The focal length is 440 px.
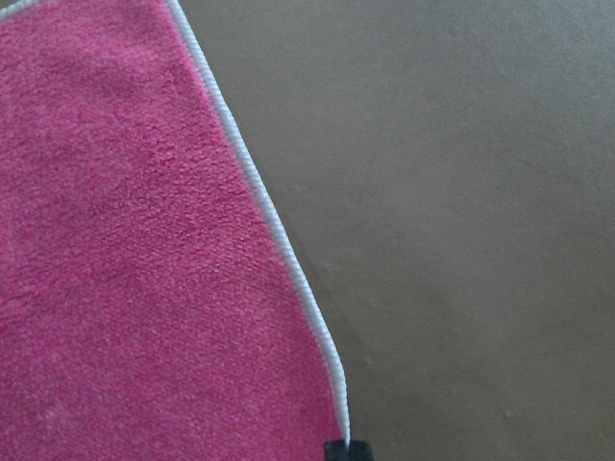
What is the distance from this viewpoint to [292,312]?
0.588ft

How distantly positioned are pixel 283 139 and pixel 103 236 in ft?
0.28

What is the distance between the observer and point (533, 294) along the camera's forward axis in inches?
7.00

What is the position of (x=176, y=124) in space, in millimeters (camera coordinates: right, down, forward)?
(-57, -45, 190)

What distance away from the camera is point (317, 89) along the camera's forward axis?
191 mm

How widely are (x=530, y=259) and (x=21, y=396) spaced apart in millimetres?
216

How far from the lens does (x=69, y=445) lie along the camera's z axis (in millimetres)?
180

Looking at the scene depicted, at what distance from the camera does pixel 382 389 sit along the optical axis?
0.18 meters

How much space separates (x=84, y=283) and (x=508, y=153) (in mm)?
185

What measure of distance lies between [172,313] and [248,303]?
32 millimetres

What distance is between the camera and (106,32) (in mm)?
196

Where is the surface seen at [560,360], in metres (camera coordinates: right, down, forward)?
(0.099, 0.052, 0.175)

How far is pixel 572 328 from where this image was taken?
17.6 cm

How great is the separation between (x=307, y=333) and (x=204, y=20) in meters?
0.14

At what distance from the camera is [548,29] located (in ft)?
0.62

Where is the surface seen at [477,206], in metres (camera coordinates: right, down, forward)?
(0.069, -0.009, 0.183)

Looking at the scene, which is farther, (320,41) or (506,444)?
(320,41)

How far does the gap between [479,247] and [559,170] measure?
46 millimetres

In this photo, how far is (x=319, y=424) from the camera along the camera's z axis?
17.4cm
